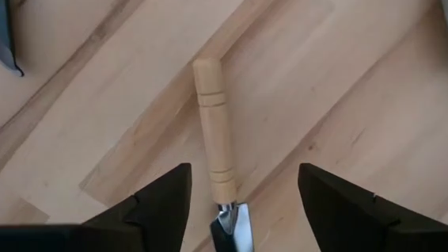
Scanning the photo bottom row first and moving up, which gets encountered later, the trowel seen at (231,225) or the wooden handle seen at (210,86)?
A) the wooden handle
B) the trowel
A) the wooden handle
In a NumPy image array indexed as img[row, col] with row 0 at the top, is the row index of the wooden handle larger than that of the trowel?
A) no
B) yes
A) no
